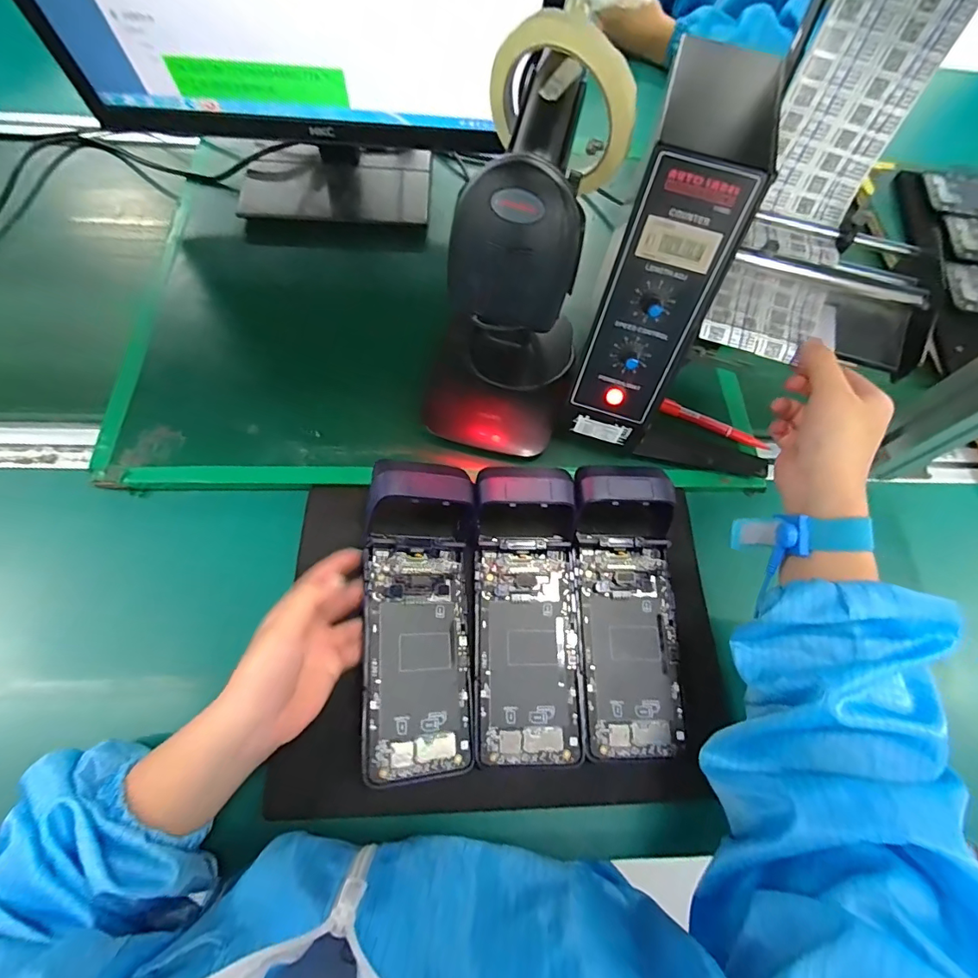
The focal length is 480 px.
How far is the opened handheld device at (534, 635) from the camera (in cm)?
36.8
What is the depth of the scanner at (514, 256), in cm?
35.8
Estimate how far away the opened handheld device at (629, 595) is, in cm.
38.0
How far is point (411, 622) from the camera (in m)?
0.331
